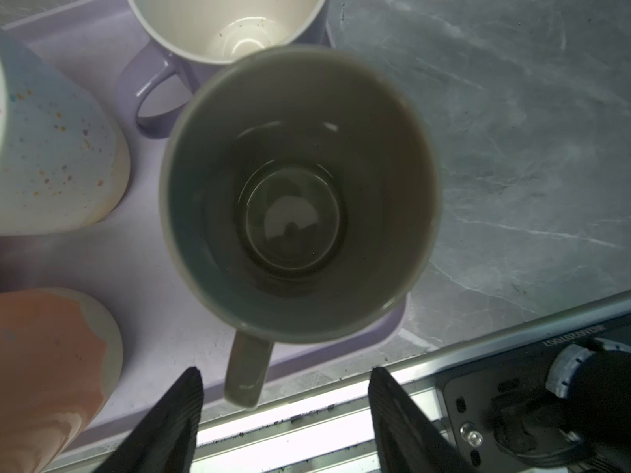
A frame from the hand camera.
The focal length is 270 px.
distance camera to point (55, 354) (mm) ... 114
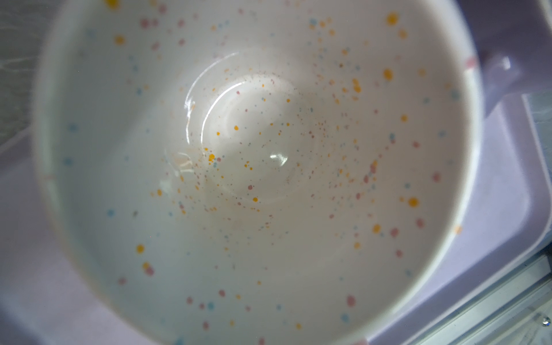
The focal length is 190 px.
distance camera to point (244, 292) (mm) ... 60
